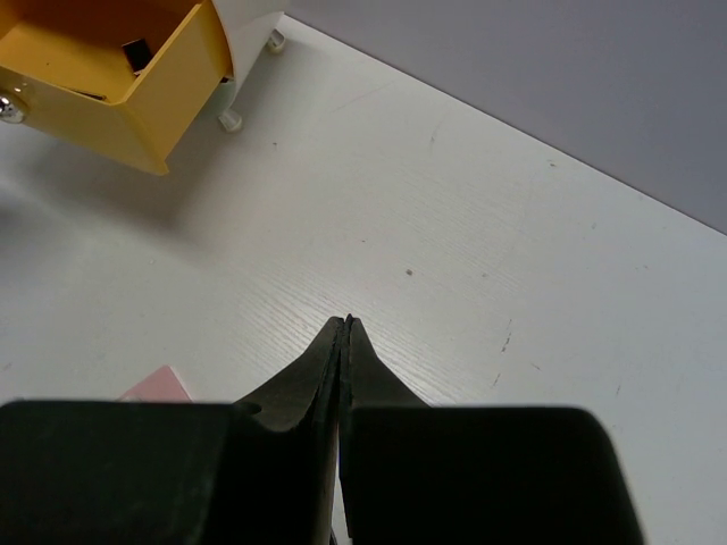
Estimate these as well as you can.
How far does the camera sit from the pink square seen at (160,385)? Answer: The camera is 38.3 cm from the pink square seen at (160,385).
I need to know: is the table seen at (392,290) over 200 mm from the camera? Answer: Yes
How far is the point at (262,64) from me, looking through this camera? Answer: 53.1 cm from the camera.
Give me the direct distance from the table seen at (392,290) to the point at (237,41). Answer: I'd say 25.7 cm.
